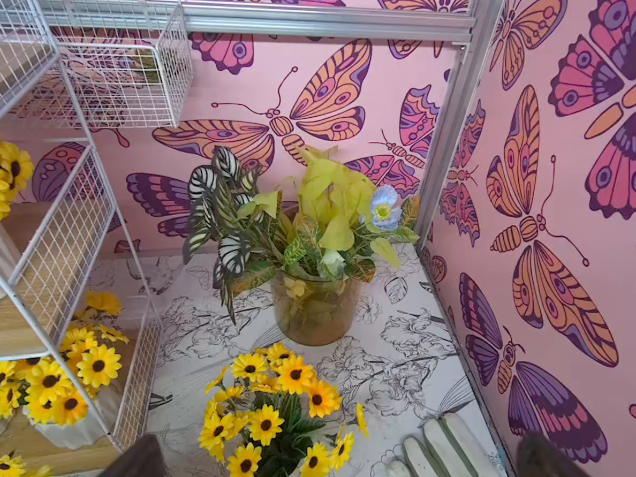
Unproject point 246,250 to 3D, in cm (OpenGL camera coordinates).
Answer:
(-8.4, -1.4, -43.5)

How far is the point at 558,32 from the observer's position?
410mm

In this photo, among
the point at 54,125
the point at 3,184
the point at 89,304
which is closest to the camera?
the point at 3,184

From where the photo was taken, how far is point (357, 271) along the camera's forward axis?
47.5 centimetres

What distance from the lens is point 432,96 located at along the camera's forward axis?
62.9cm

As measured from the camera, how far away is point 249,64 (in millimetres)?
567

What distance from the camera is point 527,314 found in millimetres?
477

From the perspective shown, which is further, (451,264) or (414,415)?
(451,264)

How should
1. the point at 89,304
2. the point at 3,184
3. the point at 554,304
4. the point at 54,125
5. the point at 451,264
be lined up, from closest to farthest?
1. the point at 3,184
2. the point at 554,304
3. the point at 89,304
4. the point at 54,125
5. the point at 451,264

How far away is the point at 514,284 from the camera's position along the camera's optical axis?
50.4cm

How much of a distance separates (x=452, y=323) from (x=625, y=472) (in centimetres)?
36.2

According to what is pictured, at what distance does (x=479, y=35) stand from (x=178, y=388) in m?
0.673

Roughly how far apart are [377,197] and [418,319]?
267 millimetres

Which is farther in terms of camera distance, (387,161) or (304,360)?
(387,161)

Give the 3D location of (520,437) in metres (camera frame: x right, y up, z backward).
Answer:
(0.299, -0.273, -0.505)

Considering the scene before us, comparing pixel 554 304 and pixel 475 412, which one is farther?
pixel 475 412

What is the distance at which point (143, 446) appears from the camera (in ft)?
0.292

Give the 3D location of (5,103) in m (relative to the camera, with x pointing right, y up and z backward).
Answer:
(-0.221, 0.089, -0.274)

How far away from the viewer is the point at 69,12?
47.1cm

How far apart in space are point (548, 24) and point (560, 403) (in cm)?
43.2

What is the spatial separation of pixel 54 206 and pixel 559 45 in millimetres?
547

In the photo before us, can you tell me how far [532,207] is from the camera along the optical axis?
459 mm

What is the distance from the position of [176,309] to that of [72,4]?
16.77 inches
